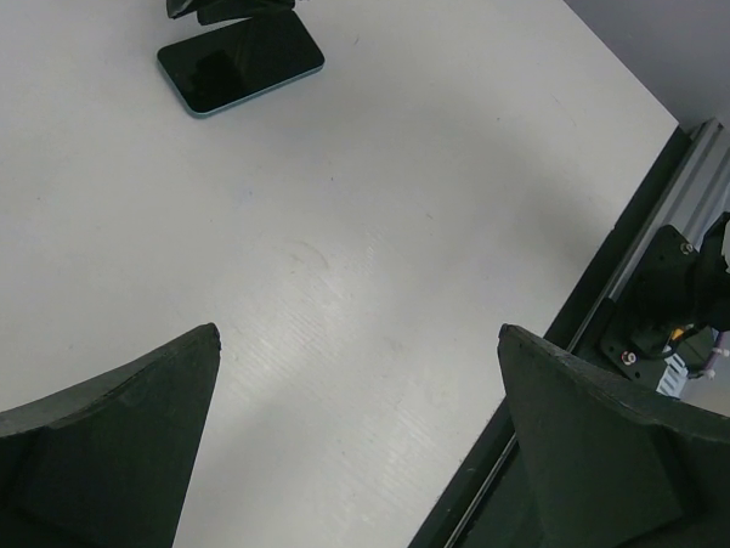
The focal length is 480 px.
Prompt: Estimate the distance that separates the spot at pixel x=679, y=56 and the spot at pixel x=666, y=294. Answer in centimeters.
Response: About 34.8 centimeters apart.

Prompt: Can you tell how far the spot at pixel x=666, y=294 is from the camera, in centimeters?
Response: The depth is 48.2 centimeters.

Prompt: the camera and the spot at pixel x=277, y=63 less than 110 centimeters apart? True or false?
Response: true

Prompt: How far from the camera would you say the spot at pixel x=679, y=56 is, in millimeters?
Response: It's roughly 618 millimeters from the lens.

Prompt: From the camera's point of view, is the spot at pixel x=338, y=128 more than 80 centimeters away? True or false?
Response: false

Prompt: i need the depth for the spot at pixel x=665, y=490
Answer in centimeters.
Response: Roughly 6.7 centimeters from the viewpoint.

